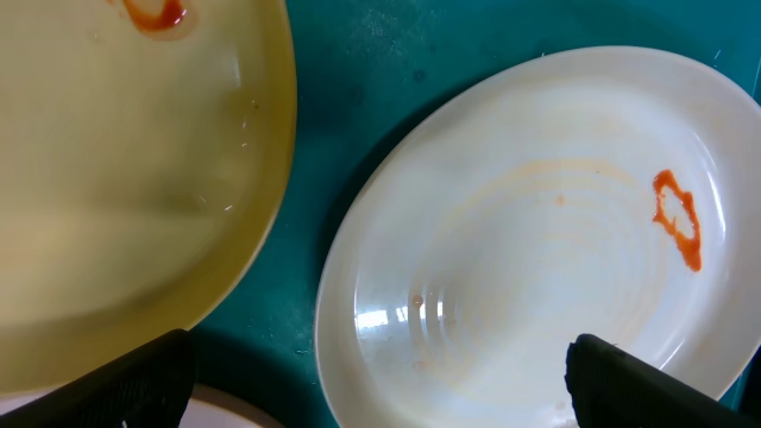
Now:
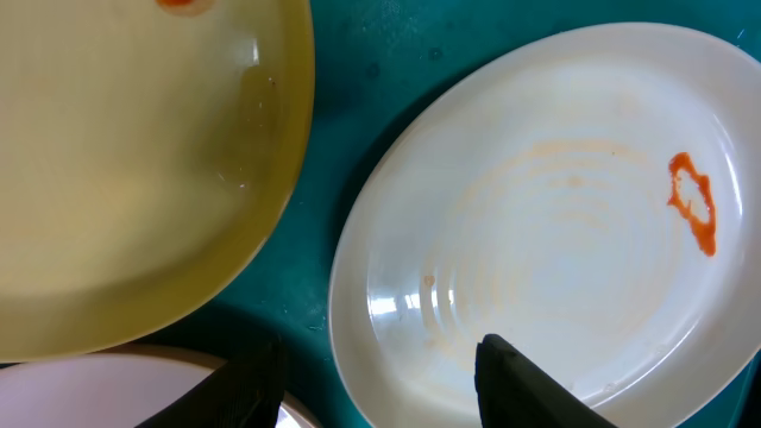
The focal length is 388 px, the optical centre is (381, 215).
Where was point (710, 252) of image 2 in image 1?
[696, 268]
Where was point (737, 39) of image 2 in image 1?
[714, 61]
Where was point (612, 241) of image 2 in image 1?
[600, 259]
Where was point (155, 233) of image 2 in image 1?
[135, 258]
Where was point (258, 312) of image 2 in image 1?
[243, 336]
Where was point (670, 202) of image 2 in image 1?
[655, 219]
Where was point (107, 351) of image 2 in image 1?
hidden
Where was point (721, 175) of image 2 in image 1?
[703, 192]
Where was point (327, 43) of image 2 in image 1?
[311, 65]
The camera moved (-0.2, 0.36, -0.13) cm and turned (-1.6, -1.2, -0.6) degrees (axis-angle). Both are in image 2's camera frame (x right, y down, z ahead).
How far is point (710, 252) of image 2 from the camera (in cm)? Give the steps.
Match in image 1: (696, 268)
Lens distortion: small
With the camera's turn undone = (696, 268) rotated by (1.6, 1.2, 0.6) degrees = (708, 261)
Shift in y = 261 − 252 = 9 px, too small to triangulate
Depth by eye ≈ 16.6 cm
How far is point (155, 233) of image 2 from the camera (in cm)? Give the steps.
Match in image 1: (135, 258)
Lens distortion: small
With the camera's turn undone = (135, 258) rotated by (1.6, 1.2, 0.6) degrees = (146, 244)
Shift in y = 244 − 233 = 11 px
Pixels from centre = 244 − 215 = 29 px
Depth = (focal length × move down − pixels from centre × move ahead) / shift = (388 × 0.36 − 29 × (-0.13)) / 11 = (139.68 − (-3.77)) / 11 = 143.45 / 11 = 13.0 cm
